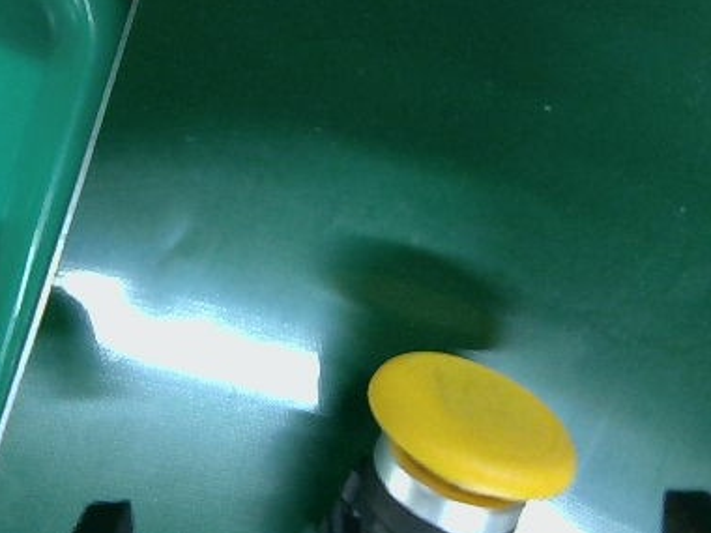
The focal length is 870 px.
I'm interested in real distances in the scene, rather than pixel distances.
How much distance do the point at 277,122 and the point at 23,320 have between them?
0.09 m

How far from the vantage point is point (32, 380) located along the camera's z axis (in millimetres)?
167

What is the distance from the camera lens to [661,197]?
17.2cm

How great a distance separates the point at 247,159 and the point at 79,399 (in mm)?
58

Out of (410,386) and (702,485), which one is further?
(702,485)

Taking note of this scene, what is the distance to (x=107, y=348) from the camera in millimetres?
167

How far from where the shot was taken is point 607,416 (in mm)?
186

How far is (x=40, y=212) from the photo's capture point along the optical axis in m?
0.21

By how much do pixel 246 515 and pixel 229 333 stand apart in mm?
40

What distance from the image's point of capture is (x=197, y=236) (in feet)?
0.53

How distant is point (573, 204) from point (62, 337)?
0.10 metres

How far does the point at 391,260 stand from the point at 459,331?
2.1 cm

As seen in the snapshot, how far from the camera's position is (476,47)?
0.16 metres

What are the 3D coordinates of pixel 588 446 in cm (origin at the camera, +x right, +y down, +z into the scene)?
(4.9, 3.7, 18.8)

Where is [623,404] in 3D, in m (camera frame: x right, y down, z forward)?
(0.056, 0.029, 0.186)

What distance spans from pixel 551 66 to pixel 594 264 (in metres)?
0.04

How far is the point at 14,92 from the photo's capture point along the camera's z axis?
8.47 inches

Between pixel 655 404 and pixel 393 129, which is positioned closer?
pixel 393 129

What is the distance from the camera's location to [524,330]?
0.583ft

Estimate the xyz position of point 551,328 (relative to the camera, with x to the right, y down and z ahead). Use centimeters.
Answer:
(3.9, 1.2, 17.8)

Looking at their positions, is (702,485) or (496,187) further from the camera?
(702,485)
